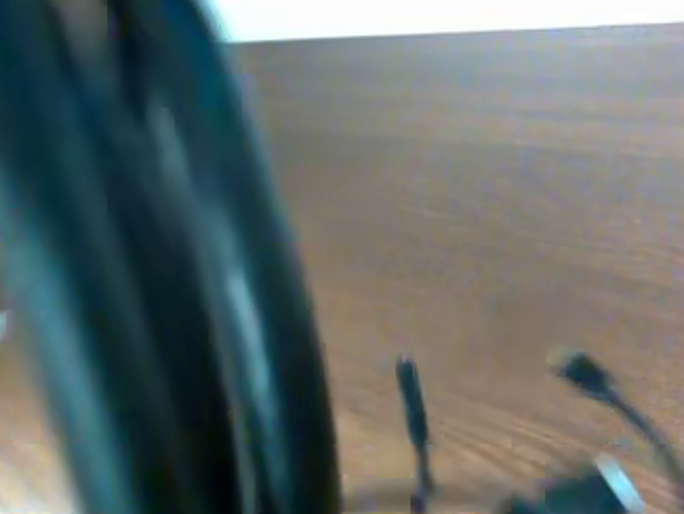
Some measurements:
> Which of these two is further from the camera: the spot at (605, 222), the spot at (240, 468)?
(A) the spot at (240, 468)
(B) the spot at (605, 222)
(B)
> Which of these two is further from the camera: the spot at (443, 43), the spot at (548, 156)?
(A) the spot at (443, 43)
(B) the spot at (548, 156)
(A)
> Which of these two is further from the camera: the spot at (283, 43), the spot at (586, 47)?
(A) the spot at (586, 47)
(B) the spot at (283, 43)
(B)
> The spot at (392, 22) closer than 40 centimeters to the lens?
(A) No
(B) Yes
(A)
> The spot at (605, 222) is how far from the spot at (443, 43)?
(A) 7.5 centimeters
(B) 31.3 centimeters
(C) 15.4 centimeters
(B)
